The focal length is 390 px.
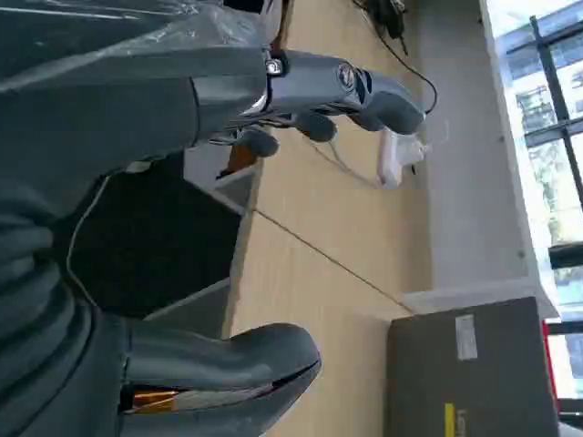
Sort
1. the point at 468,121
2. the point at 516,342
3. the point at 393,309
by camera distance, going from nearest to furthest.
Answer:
the point at 516,342 → the point at 393,309 → the point at 468,121

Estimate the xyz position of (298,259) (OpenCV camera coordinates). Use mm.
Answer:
(10, 54, 506)

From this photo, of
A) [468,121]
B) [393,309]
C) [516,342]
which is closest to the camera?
[516,342]

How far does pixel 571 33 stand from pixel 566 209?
6.710 feet

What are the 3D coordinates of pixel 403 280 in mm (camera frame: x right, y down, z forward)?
(219, 122, 749)

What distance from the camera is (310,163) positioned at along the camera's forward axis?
22.68 inches

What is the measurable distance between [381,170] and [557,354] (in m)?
3.48

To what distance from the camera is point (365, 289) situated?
62.9 cm

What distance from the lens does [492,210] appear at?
84.4 centimetres

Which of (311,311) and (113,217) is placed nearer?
(311,311)

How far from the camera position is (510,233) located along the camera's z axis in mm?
795

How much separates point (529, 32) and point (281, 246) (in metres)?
5.27

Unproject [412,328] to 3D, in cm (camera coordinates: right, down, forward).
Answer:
(19.7, 17.9, 61.9)

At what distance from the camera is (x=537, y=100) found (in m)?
4.07

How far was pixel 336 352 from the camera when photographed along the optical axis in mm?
526

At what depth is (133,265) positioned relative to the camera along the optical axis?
3.594ft

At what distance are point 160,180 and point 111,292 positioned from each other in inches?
14.64

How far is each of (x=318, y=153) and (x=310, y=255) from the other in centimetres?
16.4

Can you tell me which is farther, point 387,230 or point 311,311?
point 387,230

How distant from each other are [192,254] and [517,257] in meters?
0.92

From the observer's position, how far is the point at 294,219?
520mm

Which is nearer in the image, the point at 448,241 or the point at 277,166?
the point at 277,166

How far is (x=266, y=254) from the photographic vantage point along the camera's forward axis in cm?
46.4
